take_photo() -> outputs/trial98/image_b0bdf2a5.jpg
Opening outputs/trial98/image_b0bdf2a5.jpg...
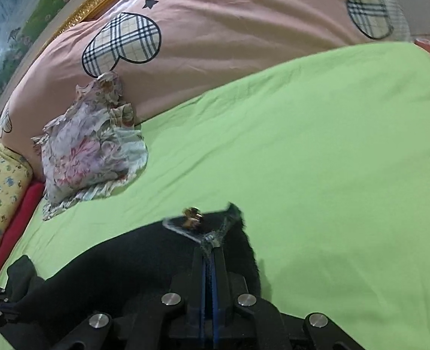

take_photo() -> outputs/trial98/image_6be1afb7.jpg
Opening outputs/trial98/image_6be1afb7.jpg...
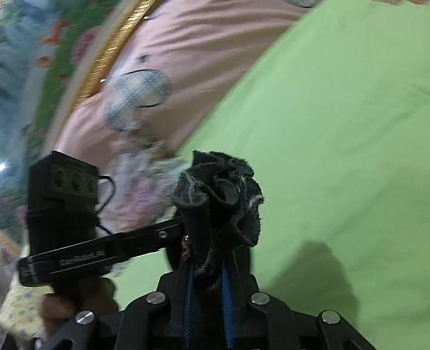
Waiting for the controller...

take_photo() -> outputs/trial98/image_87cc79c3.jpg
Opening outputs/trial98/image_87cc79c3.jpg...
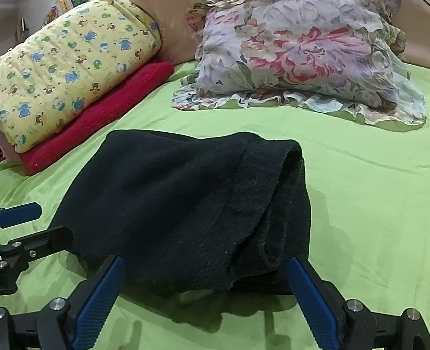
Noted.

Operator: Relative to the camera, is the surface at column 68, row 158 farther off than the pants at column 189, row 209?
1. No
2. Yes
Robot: 2
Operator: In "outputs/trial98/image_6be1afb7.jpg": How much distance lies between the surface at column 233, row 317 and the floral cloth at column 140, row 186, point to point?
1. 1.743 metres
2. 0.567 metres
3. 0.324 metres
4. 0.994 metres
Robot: 2
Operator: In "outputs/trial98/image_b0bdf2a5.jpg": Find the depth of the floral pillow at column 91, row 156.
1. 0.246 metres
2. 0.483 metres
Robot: 2
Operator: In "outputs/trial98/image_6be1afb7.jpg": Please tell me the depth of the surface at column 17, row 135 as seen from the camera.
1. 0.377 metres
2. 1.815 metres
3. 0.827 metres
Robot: 3
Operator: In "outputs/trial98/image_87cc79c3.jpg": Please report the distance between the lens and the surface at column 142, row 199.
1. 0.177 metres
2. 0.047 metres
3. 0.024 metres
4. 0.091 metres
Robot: 1
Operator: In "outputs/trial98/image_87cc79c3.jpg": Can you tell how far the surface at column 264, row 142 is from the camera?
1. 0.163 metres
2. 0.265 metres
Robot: 1
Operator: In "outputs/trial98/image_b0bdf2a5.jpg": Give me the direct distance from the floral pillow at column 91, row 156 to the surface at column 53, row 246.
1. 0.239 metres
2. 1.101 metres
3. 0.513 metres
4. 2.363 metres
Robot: 1
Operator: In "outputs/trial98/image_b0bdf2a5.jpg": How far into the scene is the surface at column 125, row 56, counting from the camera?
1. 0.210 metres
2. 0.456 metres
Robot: 2
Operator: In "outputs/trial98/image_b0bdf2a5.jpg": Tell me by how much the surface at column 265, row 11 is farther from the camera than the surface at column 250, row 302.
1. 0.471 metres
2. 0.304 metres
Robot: 2
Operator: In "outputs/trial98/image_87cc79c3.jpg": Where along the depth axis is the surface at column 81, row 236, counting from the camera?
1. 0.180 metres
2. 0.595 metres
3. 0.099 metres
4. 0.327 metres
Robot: 1
